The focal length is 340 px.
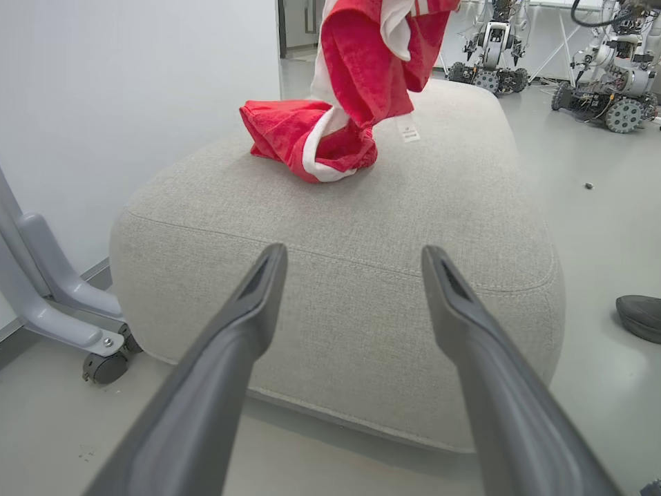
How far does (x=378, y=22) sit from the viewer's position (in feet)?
0.911

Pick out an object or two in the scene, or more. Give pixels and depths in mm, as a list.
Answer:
- grey wheeled frame leg (39,302): 597 mm
- grey seat (350,226): 353 mm

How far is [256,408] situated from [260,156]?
1.277 feet

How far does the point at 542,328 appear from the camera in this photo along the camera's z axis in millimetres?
312

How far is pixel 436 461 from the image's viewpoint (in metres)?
0.484

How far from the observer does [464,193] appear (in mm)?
394

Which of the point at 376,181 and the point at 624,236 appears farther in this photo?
the point at 624,236

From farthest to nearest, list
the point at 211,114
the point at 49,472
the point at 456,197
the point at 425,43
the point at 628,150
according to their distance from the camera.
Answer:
the point at 628,150, the point at 211,114, the point at 49,472, the point at 456,197, the point at 425,43

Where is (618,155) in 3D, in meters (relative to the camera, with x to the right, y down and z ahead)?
(1.450, -0.464, 1.595)

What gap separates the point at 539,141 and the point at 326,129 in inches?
70.52

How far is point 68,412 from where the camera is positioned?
537mm

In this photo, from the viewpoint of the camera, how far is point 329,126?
350mm

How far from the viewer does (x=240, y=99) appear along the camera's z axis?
41.40 inches

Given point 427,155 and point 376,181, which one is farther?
point 427,155

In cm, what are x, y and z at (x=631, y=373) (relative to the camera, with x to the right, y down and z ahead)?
(57.1, 23.9, 60.6)

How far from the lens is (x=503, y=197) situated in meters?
0.400

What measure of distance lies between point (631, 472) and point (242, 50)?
129.2 centimetres

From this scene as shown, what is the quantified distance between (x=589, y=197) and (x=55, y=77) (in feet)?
5.179
